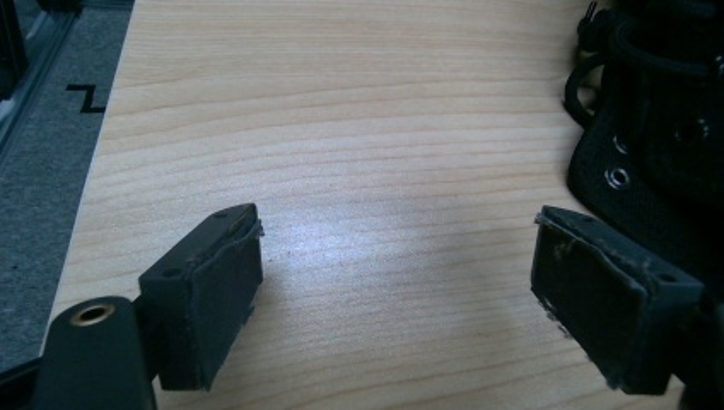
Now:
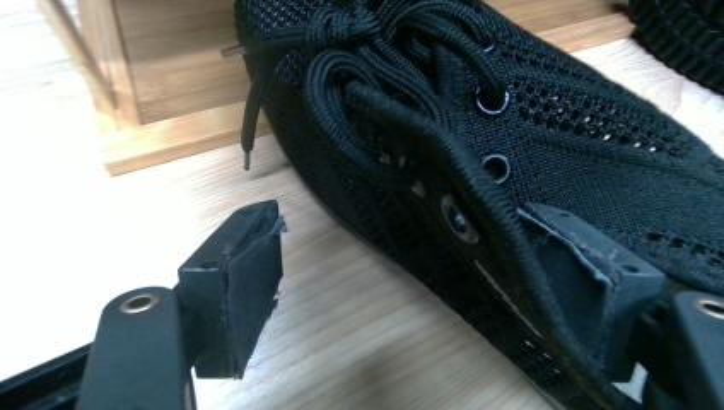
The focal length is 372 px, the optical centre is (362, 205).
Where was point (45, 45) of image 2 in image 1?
out of view
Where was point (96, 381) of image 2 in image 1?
on the gripper
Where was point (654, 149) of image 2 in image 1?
out of view
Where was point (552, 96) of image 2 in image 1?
out of view
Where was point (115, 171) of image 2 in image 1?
out of view
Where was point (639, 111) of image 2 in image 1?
out of view
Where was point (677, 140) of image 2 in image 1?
out of view
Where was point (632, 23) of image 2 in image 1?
out of view
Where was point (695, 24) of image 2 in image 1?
out of view
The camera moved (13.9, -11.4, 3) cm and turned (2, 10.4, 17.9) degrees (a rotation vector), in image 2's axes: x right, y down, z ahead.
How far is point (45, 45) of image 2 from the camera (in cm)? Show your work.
In image 1: out of view, so can't triangulate
Depth ≈ 22.6 cm
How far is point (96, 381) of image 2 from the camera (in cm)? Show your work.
In image 1: it moves with the camera, so can't triangulate
Depth ≈ 5.1 cm
